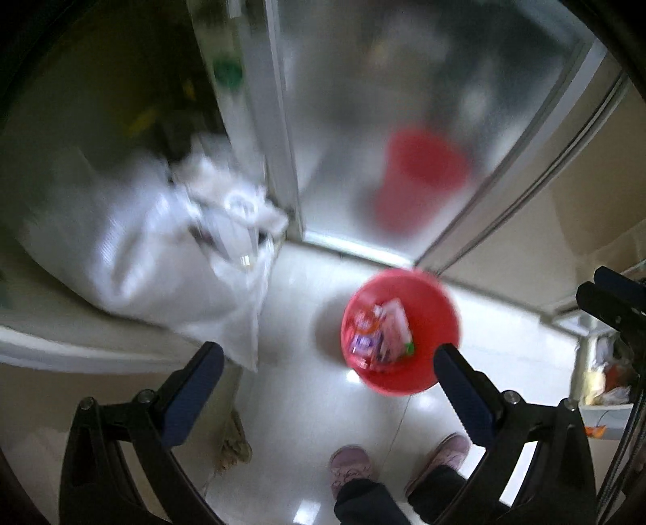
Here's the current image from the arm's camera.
* **Euclidean distance the spot at pixel [527, 286] to the spot at pixel [451, 301] (m):** 0.22
* **depth to the spot at pixel [435, 230] (m):** 0.42
* **3D dist the spot at pixel [435, 230] to the spot at pixel [440, 74] (m):** 0.28
* **farther from camera (the spot at pixel [244, 193] vs the spot at pixel [410, 131]):** spot at pixel [244, 193]
